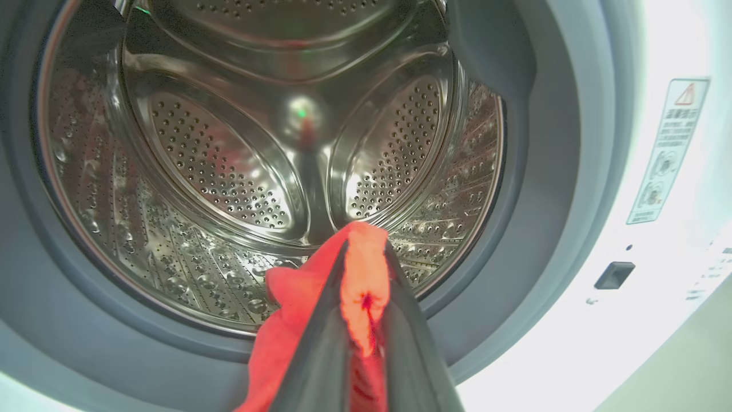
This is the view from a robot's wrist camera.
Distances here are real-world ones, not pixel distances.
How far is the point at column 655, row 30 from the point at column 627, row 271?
The segment joining the point at column 655, row 30 and the point at column 627, row 271 has a length of 4.8 inches.
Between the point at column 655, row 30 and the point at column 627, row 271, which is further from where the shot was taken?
Out of the point at column 627, row 271 and the point at column 655, row 30, the one further from the camera is the point at column 627, row 271.
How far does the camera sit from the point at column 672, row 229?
From the viewpoint of this photo, the point at column 672, row 229 is 5.3 inches away.
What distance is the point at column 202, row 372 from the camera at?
In camera coordinates, the point at column 202, row 372 has a depth of 8.3 inches.
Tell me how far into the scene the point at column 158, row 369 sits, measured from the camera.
The camera's distance to the point at column 158, row 369 comes out to 7.5 inches.
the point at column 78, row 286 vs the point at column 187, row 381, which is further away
Of the two, the point at column 78, row 286 and the point at column 187, row 381, the farther is the point at column 187, row 381.
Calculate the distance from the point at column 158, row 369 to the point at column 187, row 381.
As the crow flies, the point at column 158, row 369 to the point at column 187, row 381 is 0.9 inches.
